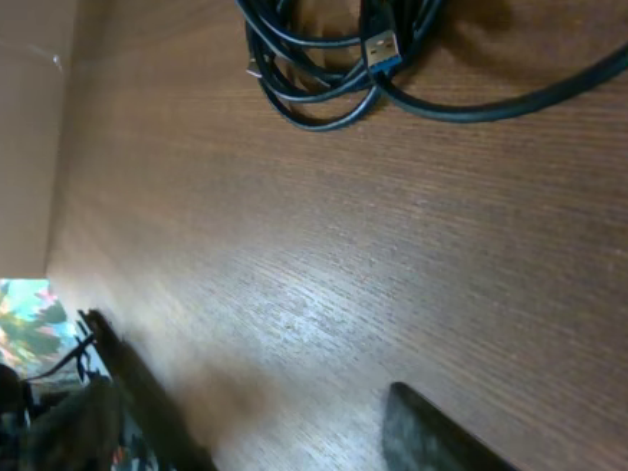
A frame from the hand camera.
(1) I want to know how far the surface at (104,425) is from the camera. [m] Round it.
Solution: 0.08
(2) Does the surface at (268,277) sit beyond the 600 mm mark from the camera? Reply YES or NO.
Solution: NO.
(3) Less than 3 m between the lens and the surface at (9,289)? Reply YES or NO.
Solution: YES.
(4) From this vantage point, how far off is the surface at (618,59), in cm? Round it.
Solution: 15
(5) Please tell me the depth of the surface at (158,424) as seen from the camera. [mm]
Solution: 361
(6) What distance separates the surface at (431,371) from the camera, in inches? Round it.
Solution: 8
